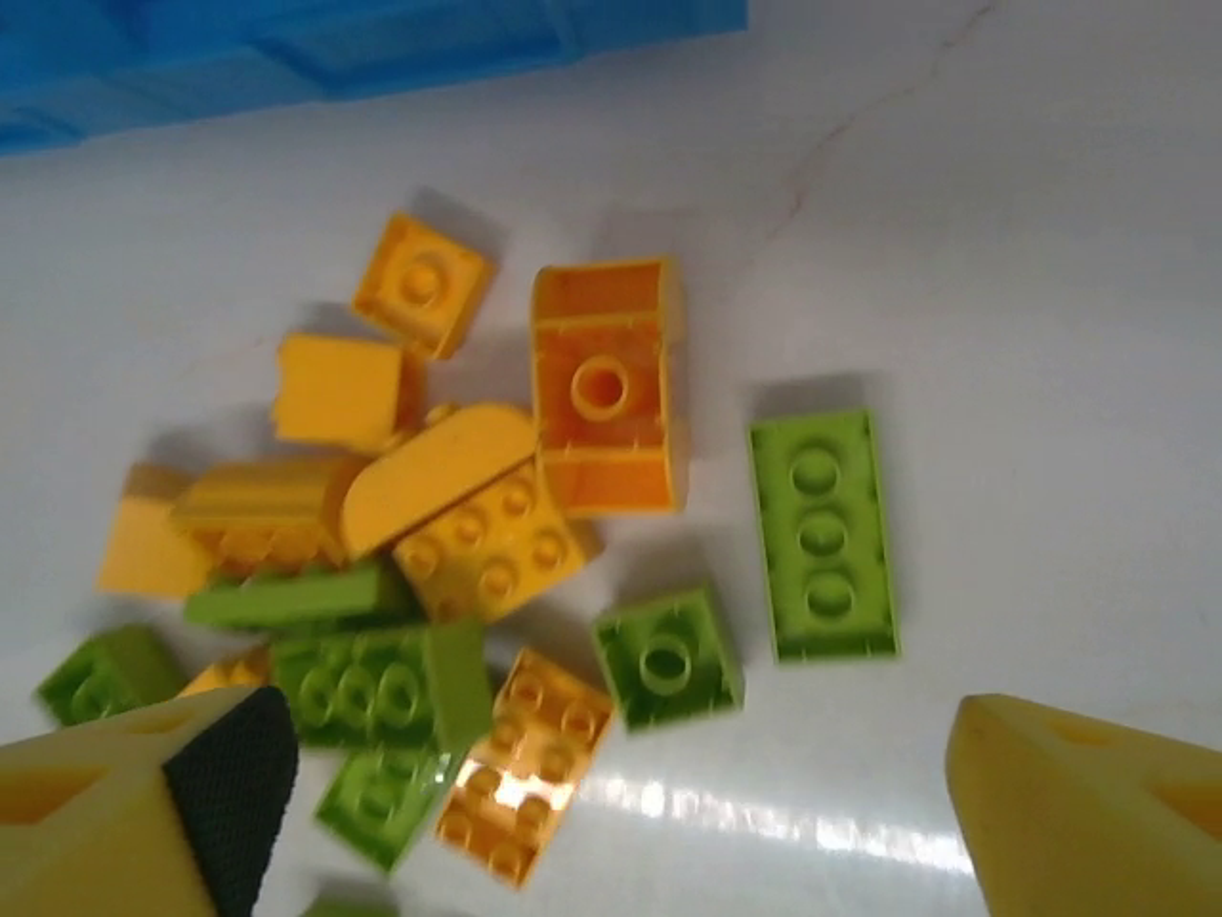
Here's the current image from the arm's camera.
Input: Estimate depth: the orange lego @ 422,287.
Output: 8.4 inches
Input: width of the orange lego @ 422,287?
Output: 1.3 inches
